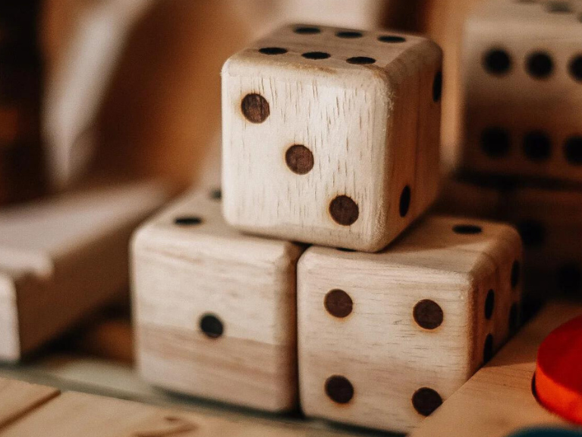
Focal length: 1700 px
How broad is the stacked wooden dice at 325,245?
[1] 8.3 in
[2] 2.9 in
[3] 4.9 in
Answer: [3] 4.9 in
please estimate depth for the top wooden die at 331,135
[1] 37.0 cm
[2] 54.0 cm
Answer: [2] 54.0 cm
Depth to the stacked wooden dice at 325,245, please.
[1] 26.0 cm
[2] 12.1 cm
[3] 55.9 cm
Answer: [3] 55.9 cm
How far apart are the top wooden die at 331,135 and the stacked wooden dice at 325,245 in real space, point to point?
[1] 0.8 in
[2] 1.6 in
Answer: [2] 1.6 in
